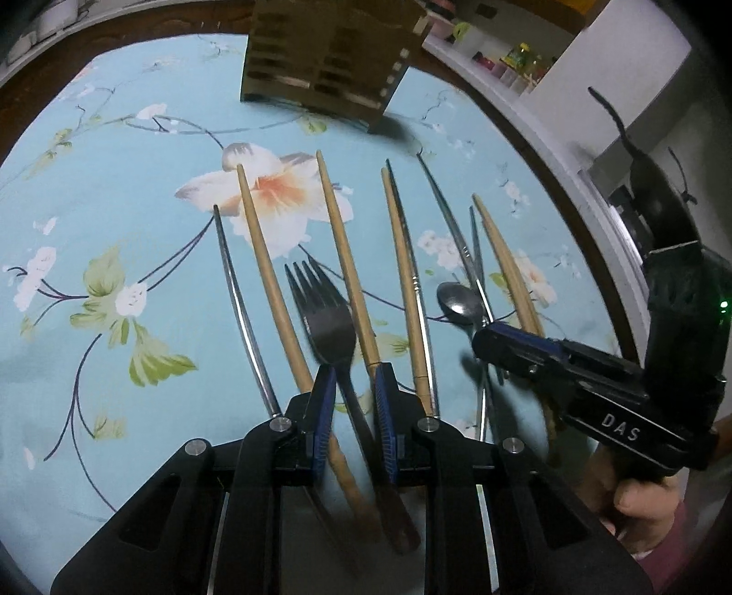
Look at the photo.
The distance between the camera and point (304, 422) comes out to 8.1 cm.
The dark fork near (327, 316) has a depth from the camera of 13.4 cm.
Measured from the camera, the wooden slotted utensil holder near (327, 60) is 17.7 cm away.
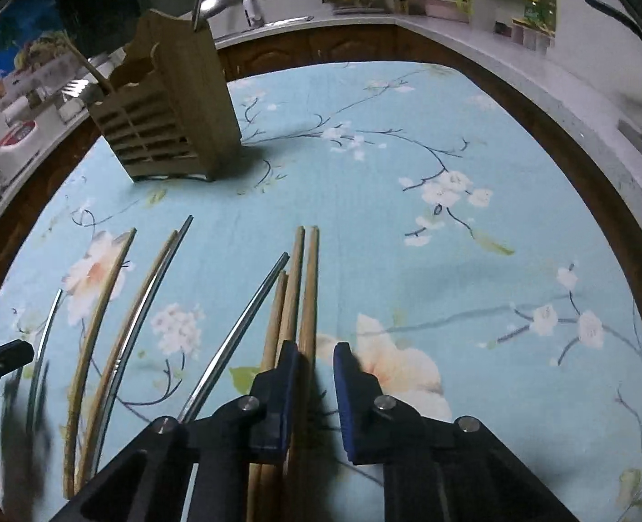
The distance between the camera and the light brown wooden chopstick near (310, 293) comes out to 14.9 cm.
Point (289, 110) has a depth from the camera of 30.2 cm.
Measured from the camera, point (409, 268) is 15.0 cm away.
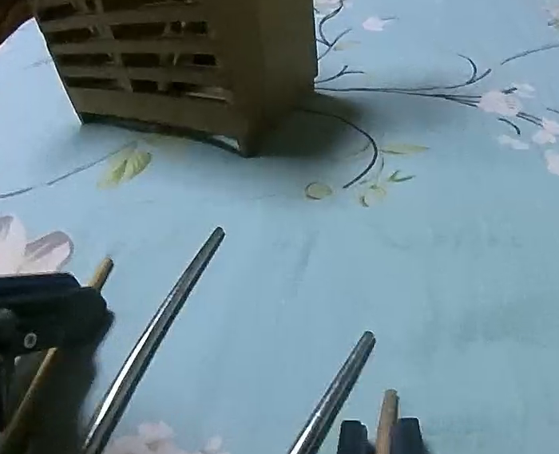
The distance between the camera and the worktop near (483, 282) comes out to 14.6 cm.
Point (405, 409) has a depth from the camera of 12.2 cm.
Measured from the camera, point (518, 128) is 20.2 cm away.
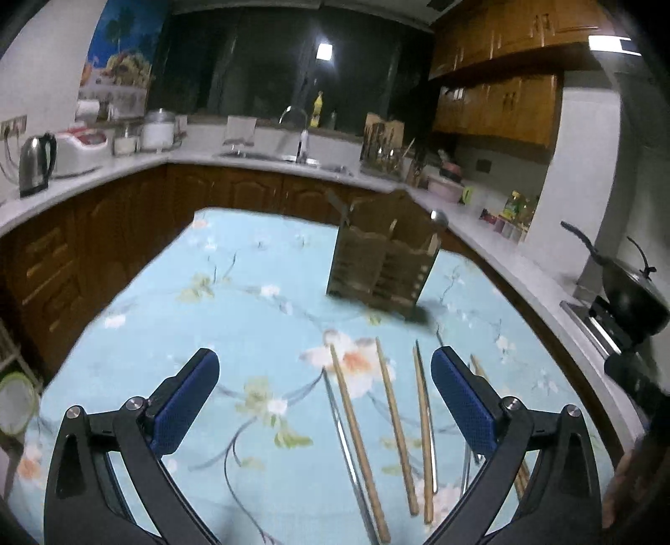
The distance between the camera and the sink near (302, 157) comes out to 160.0 cm.
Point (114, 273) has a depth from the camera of 91.6 cm.
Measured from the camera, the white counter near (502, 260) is 64.5 cm away.
